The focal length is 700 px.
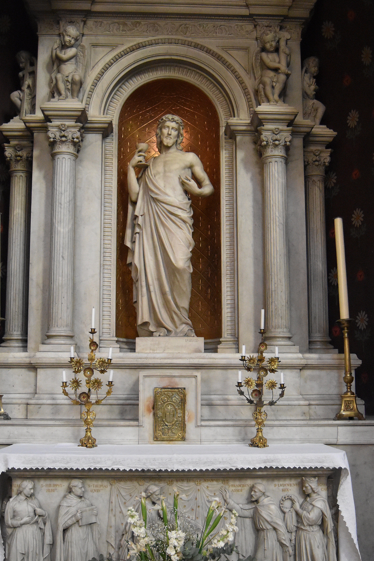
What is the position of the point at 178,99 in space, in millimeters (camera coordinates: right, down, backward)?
(-85, -1846, -7206)

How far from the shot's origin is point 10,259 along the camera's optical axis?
6.63m

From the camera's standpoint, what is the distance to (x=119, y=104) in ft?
22.3

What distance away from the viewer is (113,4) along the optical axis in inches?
264

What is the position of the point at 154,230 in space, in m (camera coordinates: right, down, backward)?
(-0.29, -0.45, -6.36)

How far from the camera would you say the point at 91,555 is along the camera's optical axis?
437 cm

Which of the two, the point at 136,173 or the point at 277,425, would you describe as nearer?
the point at 277,425

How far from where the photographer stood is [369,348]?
6362 millimetres

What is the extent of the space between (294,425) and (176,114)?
137 inches

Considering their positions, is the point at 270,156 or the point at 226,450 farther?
the point at 270,156

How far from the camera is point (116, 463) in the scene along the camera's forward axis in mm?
4445

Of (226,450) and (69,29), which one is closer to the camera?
(226,450)

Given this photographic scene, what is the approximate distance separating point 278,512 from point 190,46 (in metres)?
4.41

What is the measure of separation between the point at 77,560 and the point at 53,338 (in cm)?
207

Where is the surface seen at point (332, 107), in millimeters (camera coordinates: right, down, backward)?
(1448, -1719, -7031)

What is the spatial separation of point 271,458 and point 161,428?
1.05 meters

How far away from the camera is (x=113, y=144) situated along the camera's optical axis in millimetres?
6690

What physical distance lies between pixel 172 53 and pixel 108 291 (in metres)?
2.37

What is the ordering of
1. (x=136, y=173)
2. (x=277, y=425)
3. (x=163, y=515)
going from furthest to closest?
(x=136, y=173) → (x=277, y=425) → (x=163, y=515)

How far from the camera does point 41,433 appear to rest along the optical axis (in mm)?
5231

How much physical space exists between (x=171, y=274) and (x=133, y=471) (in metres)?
2.20

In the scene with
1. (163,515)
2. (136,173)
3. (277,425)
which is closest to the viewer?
(163,515)

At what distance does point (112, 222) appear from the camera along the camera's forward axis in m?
6.49
